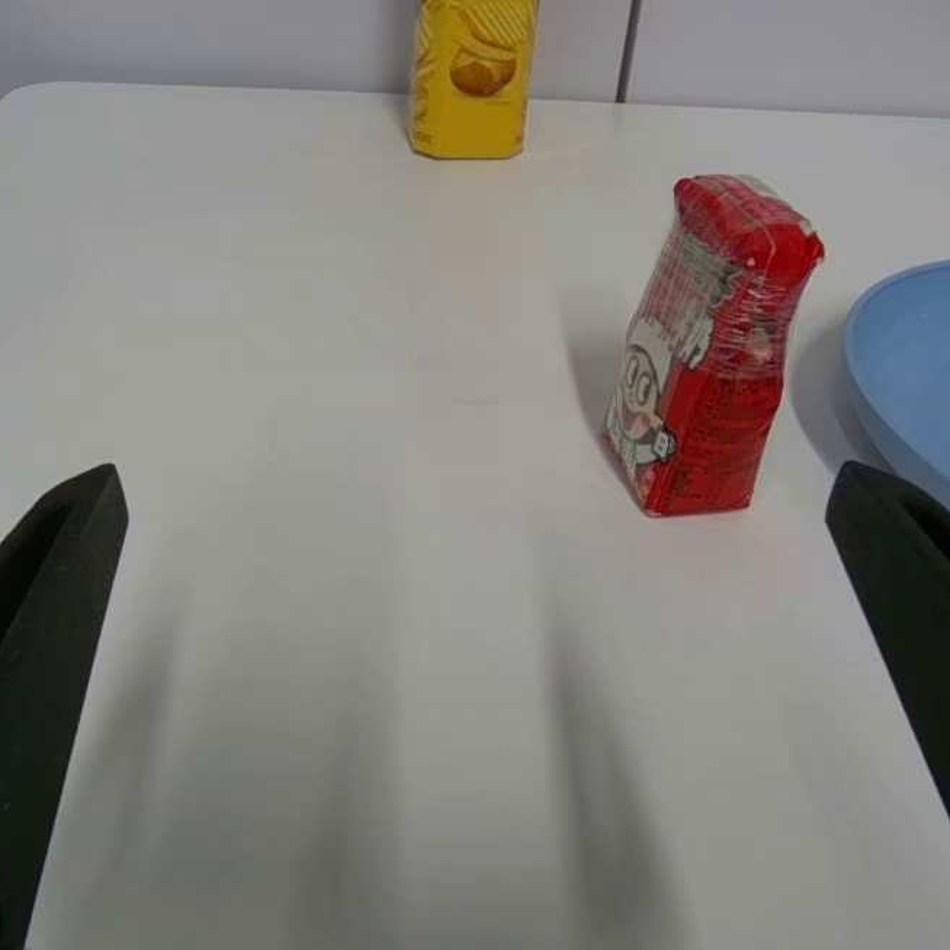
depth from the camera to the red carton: 255 millimeters
